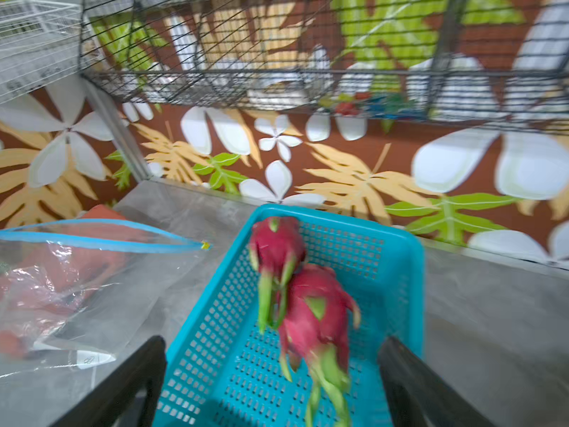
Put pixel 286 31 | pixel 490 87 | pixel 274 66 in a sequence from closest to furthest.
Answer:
1. pixel 490 87
2. pixel 286 31
3. pixel 274 66

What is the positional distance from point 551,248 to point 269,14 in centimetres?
56.1

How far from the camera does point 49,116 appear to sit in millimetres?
514

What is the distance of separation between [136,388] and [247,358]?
1.064 feet

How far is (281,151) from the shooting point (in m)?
0.499

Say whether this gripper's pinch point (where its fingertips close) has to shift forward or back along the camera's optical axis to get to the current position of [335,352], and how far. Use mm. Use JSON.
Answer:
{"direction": "forward", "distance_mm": 181}

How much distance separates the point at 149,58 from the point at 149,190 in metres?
0.332

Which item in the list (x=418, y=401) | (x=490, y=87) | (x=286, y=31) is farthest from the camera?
(x=286, y=31)

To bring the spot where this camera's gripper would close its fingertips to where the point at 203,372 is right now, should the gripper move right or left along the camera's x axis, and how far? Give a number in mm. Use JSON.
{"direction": "left", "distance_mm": 103}

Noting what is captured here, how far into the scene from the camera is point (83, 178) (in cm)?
60.6

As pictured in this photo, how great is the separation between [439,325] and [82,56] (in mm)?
740

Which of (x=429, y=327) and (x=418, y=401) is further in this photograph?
(x=429, y=327)

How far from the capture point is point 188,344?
0.287 meters

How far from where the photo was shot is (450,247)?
1.520ft

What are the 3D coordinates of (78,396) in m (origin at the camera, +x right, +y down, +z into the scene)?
(-0.313, 0.258, 0.344)

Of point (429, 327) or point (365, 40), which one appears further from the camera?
point (429, 327)

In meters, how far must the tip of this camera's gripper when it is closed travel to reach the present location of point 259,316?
0.195

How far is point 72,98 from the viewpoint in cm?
54.8

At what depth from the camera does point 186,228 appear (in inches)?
21.86

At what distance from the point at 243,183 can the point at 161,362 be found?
54.1 cm

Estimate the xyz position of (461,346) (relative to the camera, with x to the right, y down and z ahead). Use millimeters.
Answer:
(246, 172, 348)

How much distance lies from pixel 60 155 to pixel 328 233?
65.5cm

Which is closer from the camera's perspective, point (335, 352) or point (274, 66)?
point (335, 352)

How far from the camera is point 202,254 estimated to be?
498 mm

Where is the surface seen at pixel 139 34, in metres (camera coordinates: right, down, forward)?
(-0.277, -0.317, 0.438)

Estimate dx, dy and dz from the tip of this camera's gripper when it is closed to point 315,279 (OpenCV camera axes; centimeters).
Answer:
(4.6, 3.3, 23.4)

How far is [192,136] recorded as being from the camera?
573mm
